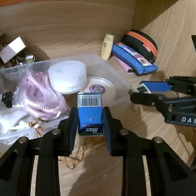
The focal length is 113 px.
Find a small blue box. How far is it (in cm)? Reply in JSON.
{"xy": [90, 110], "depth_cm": 11.1}
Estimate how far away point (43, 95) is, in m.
0.154
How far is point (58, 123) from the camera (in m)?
0.129
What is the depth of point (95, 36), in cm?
39.6
